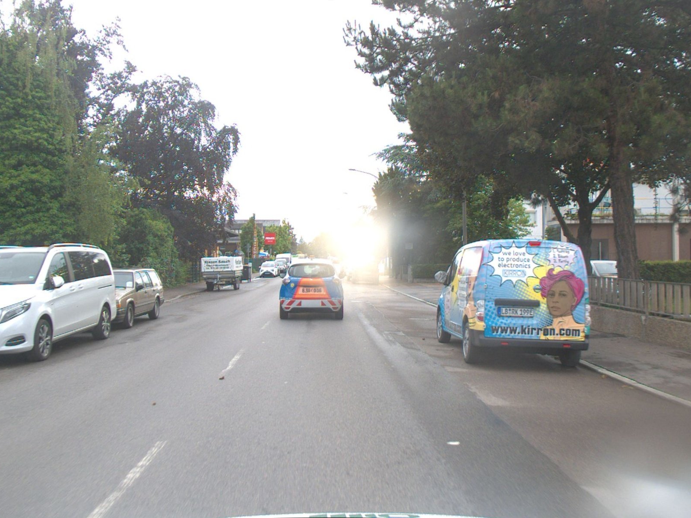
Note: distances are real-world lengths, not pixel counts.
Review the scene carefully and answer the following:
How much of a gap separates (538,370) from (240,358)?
14.5 ft

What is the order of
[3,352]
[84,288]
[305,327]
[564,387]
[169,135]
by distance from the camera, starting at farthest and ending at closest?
[169,135] → [305,327] → [84,288] → [3,352] → [564,387]

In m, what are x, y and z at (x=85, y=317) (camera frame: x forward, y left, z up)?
(13.29, 5.00, -1.06)

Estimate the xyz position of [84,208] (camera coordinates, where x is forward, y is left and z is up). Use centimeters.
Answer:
(2167, 818, 151)

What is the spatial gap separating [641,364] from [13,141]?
18349 millimetres

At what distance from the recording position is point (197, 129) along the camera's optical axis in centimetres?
4405

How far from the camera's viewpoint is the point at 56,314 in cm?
1190

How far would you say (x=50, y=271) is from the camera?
12156mm

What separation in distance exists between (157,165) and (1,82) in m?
23.6

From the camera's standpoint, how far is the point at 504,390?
8.29m

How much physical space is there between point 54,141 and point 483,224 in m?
30.6

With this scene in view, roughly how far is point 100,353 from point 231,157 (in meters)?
35.0

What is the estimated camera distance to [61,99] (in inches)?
873

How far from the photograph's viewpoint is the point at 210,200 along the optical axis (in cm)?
4466

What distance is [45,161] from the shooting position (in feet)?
70.1

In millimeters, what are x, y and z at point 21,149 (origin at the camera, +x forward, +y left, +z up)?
(21049, 9892, 3200)

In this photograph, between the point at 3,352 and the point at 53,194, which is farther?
the point at 53,194

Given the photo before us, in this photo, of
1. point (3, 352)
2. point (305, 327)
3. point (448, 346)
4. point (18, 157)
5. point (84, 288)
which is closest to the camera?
point (3, 352)

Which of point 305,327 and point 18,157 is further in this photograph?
point 18,157

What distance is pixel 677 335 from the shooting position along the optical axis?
1211cm

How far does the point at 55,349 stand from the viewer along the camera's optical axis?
1223 cm

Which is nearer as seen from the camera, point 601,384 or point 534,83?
point 601,384

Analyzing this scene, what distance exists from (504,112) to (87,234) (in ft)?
47.7
